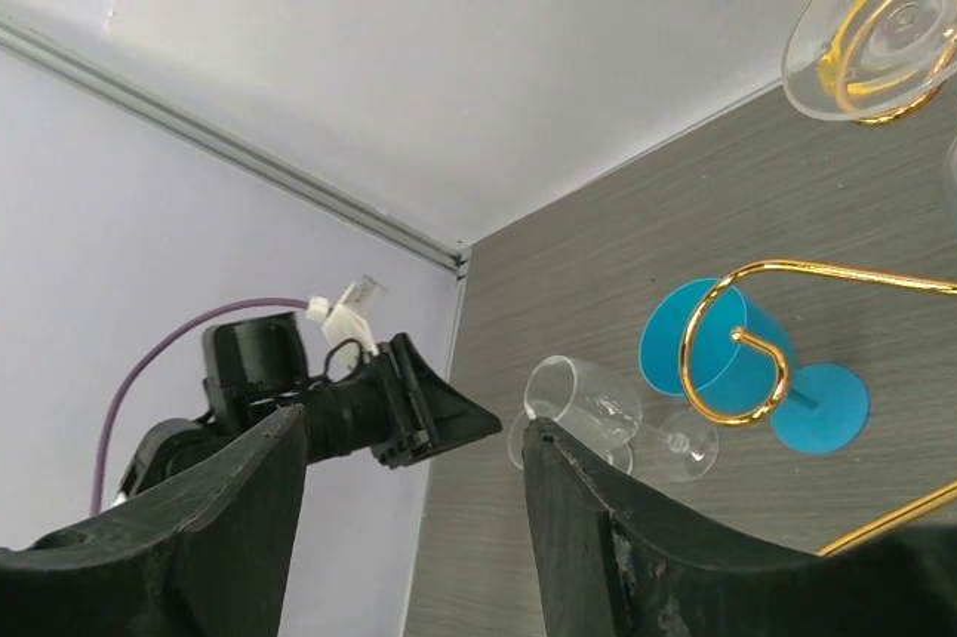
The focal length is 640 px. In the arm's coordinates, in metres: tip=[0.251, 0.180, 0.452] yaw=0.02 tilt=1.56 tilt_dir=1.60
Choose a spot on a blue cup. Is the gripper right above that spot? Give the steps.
Blue cup: at (732, 371)
Going straight down, the gripper lands: right of the picture
Error right in the picture ~ -0.046 m
Error up in the picture ~ 0.165 m
Picture right, in the arm's axes = (cos(yaw), sin(yaw)) = (cos(0.02), sin(0.02)) = (1.000, 0.020)
Picture up, in the arm's axes = (-sin(yaw), cos(yaw)) = (-0.020, 1.000)
Move = error right * picture right + error up * picture up = -0.046 * (1.000, 0.020) + 0.165 * (-0.020, 1.000) = (-0.049, 0.164) m
New position = tip + move = (0.251, 0.180) + (-0.049, 0.164) = (0.202, 0.344) m
Distance to move = sqrt((-0.049)**2 + 0.164**2) = 0.171 m
Lined up (within 0.02 m)? 0.171 >= 0.02, so no
